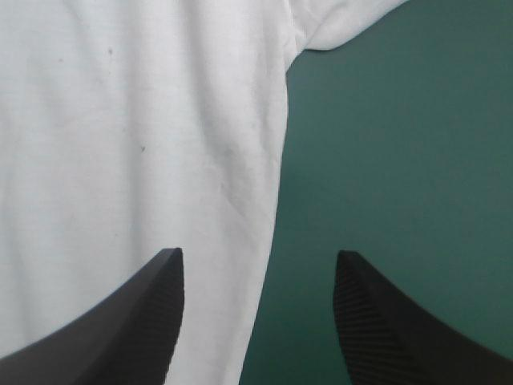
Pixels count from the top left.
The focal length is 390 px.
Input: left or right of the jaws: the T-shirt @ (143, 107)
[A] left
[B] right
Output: [A]
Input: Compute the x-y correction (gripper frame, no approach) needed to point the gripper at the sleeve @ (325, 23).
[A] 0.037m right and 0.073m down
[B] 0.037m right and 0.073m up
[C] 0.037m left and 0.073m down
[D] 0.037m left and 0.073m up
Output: [B]
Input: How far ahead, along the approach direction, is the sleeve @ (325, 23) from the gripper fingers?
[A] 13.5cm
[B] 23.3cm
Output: [A]
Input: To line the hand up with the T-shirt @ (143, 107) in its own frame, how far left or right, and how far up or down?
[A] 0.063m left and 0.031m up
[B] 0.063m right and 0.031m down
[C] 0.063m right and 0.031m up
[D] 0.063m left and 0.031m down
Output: [A]
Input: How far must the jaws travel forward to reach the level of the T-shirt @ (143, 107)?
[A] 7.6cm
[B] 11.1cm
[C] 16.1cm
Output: [B]
